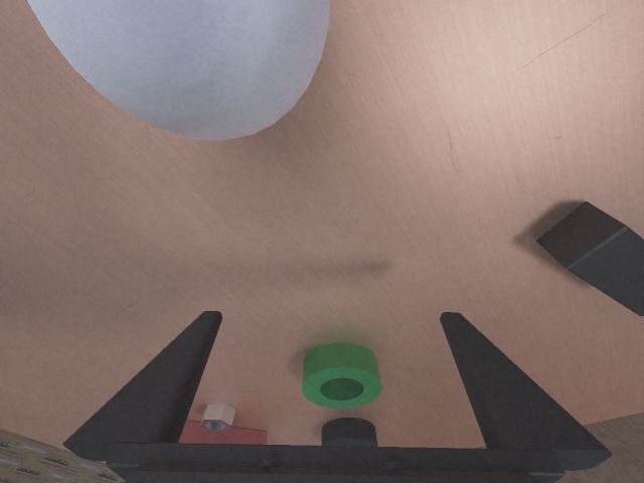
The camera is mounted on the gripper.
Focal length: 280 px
Q1. Depth-wise, which is further back, the block seen at [600, 254] or the nut seen at [219, 416]?
A1. The nut.

Q2. Taking depth into account, what's the distance between the block seen at [600, 254] and the nut seen at [219, 416] in millimeters?
A2. About 289 millimetres.

Q3. Estimate the true distance between the cap seen at [349, 433] and pixel [251, 276]. In millimeters, please.
A3. About 195 millimetres.

